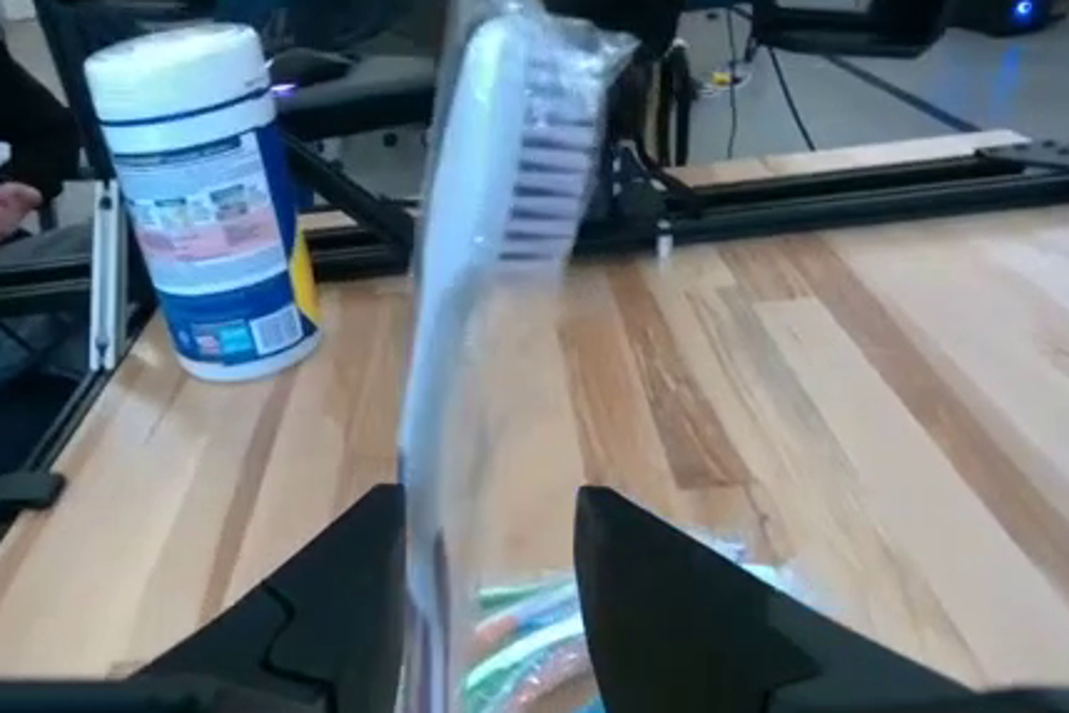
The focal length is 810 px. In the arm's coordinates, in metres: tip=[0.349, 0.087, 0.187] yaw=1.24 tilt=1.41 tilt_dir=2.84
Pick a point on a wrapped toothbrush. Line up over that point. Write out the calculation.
Wrapped toothbrush: pixel (474, 253)
Spot straight below the gripper: (493, 519)
Offset right in the image ≈ 0.001 m
Offset up in the image ≈ 0.003 m
Image right, in the arm's axes = (cos(yaw), sin(yaw)) = (cos(1.24), sin(1.24)) = (0.325, 0.946)
Image up, in the arm's axes = (-sin(yaw), cos(yaw)) = (-0.946, 0.325)
Move = offset right · image right + offset up · image up = 0.001 · (0.325, 0.946) + 0.003 · (-0.946, 0.325) = (-0.003, 0.002) m
New position = tip + move = (0.349, 0.087) + (-0.003, 0.002) = (0.346, 0.089) m
Distance to move = √((-0.003)² + 0.002²) = 0.004 m
Lined up already (within 0.02 m)? 0.004 < 0.02, so yes
